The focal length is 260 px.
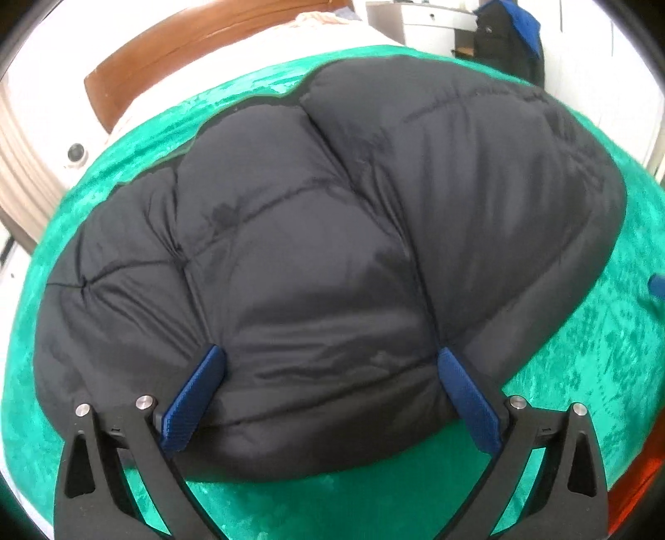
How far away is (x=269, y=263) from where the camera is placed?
111mm

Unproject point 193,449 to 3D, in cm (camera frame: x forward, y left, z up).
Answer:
(8.1, 5.9, -7.5)

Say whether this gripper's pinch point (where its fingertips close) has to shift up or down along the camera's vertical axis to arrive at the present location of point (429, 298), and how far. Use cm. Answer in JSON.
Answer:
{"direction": "up", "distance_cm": 2.5}

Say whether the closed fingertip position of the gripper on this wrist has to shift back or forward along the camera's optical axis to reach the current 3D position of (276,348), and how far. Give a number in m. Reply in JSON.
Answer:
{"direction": "back", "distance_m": 0.031}

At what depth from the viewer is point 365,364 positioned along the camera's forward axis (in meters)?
0.10

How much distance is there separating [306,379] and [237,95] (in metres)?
0.69

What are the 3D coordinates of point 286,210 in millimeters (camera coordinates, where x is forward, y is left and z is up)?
(119, 21, 31)

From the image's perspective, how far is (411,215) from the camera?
0.12 metres

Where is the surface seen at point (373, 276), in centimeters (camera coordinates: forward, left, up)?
(10.5, -1.8, 0.0)

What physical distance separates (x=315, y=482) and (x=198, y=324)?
108mm

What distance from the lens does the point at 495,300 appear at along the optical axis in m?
0.10

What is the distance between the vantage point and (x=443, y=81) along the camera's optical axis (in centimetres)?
12.0

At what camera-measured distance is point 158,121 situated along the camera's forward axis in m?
0.58

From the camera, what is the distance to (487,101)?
114mm

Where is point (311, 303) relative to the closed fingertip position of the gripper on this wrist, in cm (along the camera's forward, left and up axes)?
(-2.7, 0.7, 2.4)

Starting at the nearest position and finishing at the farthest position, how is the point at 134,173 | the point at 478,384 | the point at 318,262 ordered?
1. the point at 478,384
2. the point at 318,262
3. the point at 134,173

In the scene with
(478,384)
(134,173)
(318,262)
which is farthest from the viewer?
(134,173)

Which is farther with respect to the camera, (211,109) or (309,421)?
(211,109)

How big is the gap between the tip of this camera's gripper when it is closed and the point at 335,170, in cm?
9.1

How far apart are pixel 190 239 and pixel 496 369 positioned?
0.17 m

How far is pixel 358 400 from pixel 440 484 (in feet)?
0.30

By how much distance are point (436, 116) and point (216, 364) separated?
0.17m

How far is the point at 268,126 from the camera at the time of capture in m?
0.14

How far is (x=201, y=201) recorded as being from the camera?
0.428 feet

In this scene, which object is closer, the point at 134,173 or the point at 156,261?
the point at 156,261

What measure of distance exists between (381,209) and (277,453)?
0.12 m

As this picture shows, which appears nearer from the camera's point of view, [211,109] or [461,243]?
[461,243]
